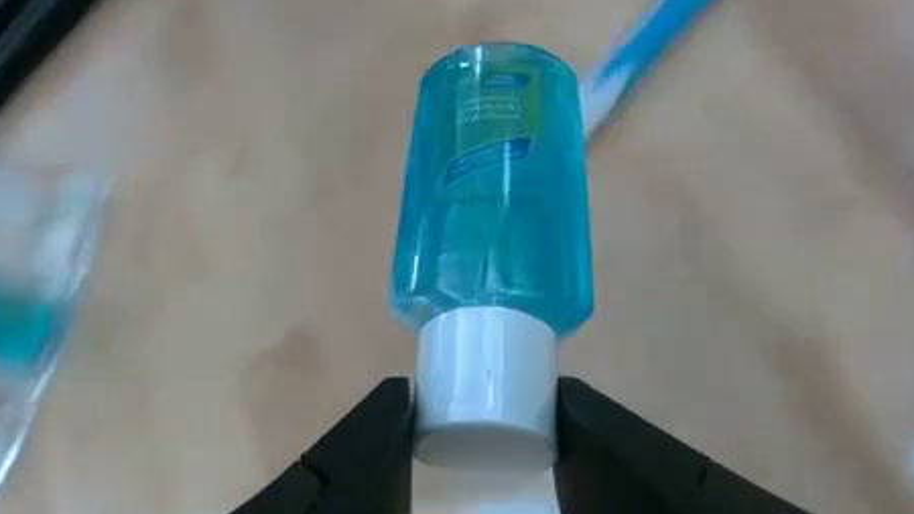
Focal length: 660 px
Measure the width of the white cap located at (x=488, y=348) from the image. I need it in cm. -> My estimate is 2.0 centimetres.
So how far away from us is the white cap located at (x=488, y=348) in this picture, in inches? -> That's 3.8 inches.
